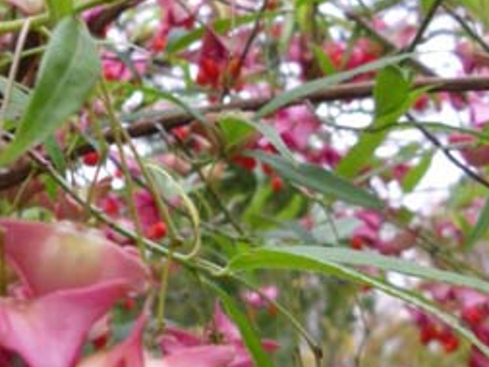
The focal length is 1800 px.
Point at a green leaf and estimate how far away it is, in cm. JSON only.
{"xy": [57, 85], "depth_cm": 17.9}
